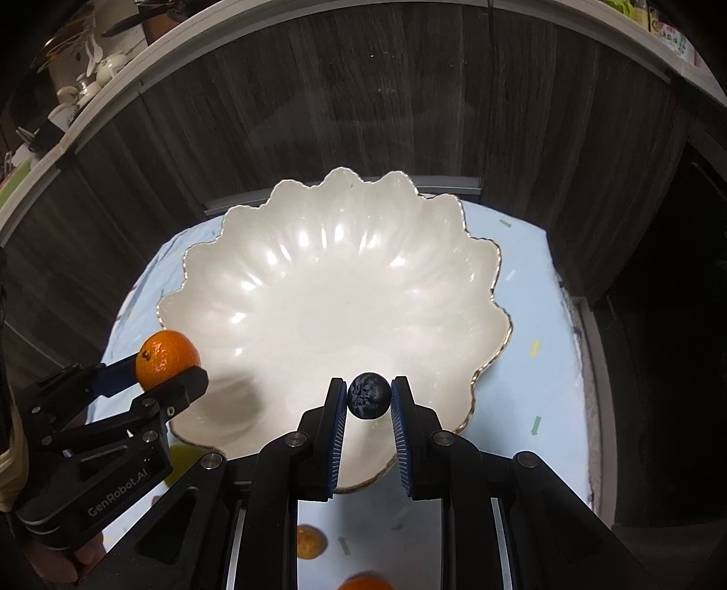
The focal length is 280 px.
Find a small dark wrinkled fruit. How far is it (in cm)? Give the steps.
Position in the image: (369, 392)
Edge pixels: (368, 372), (368, 419)
Size in the image = 419 - 372 = 47 px
Actual size ≈ 2.1 cm
Distance = focal length × actual size / size in the image = 280 × 2.1 / 47 = 12.5 cm
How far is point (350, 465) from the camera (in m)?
0.153
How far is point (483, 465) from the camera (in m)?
0.065
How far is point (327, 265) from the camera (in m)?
0.285
